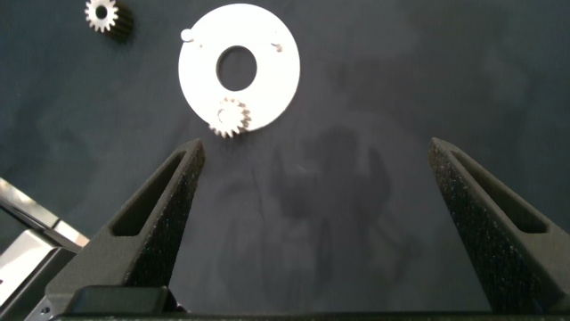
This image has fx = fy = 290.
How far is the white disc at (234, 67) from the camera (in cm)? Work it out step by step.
Real size ≈ 14.0 cm
Endpoints: (179, 67), (299, 67)
Apparent size = 299 − 179 = 120 px
Depth = focal length × real size ÷ apparent size = 290 × 14.0 ÷ 120 = 33.8 cm
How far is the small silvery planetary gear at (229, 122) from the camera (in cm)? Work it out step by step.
Real size ≈ 4.2 cm
Endpoints: (223, 136), (240, 102)
Apparent size = √((240 − 223)² + (136 − 102)²) = 38 px
Depth = focal length × real size ÷ apparent size = 290 × 4.2 ÷ 38 = 32.1 cm
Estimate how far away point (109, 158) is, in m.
0.36
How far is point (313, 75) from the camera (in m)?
0.32
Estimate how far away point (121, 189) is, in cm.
36.6
